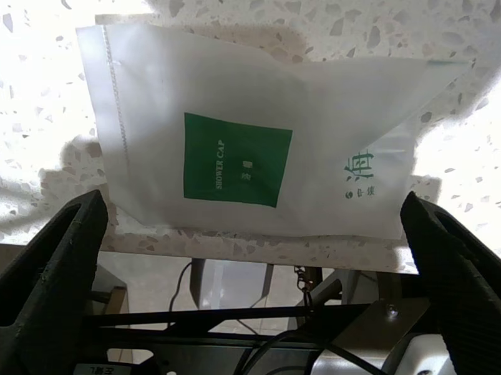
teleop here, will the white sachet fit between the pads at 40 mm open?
no
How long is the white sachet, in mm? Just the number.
99
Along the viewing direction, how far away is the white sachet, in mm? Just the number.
120
